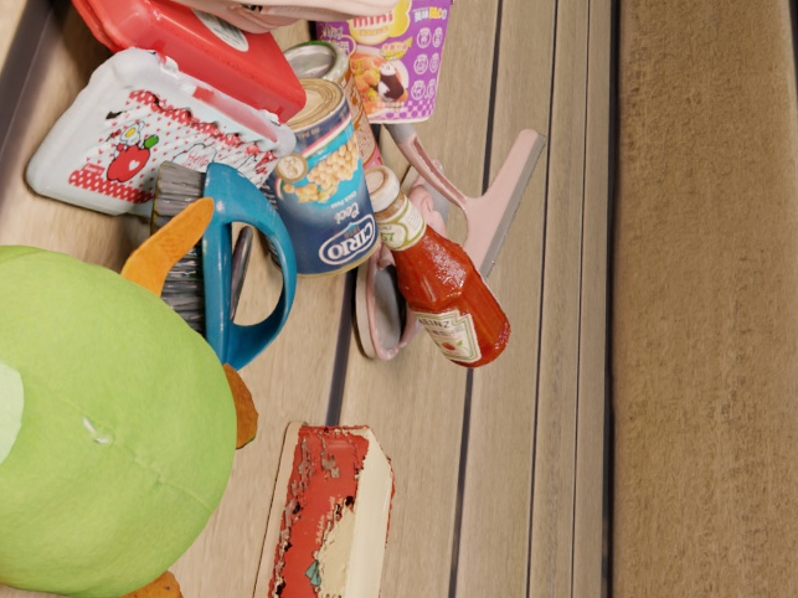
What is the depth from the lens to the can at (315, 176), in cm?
73.5
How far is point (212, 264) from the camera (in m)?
0.547
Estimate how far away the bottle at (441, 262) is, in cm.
84.8
